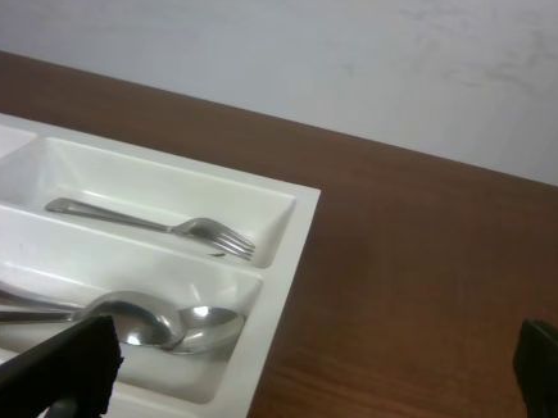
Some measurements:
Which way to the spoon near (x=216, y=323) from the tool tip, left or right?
Left
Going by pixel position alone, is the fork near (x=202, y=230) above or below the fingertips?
Above
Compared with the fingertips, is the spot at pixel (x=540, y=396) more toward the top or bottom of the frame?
Bottom
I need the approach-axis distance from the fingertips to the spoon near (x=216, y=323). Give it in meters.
0.149m
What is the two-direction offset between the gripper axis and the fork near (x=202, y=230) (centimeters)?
Left by 9.9cm, down by 11.6cm
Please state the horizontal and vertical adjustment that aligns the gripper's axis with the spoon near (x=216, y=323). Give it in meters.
Left by 0.068m, down by 0.135m
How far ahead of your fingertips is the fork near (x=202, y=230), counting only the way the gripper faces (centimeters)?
24.3cm
